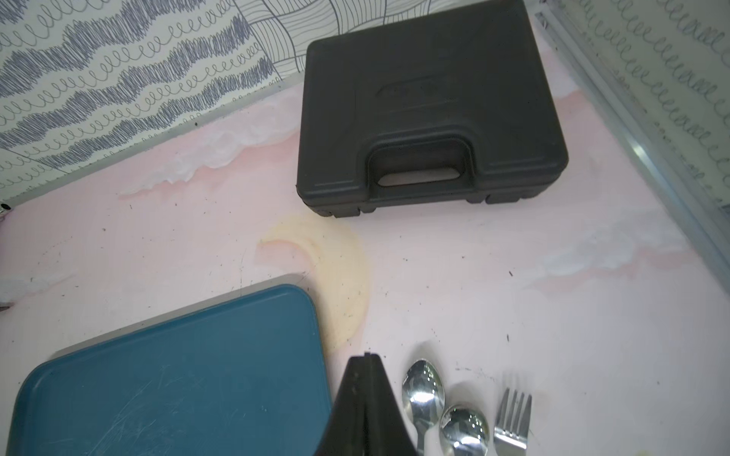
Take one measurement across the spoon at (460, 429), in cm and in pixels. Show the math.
True span ≈ 3.6 cm
Edges: (440, 429), (488, 429)
Apparent span = 488 - 440 = 48 px
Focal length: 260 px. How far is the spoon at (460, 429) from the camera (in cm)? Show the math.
Depth = focal length * true span / apparent span = 260 * 3.6 / 48 = 19.5 cm
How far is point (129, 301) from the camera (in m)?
0.322
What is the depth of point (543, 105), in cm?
21.4
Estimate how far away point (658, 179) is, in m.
0.240
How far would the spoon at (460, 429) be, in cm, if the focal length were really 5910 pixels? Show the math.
Depth = focal length * true span / apparent span = 5910 * 3.6 / 48 = 443.2 cm
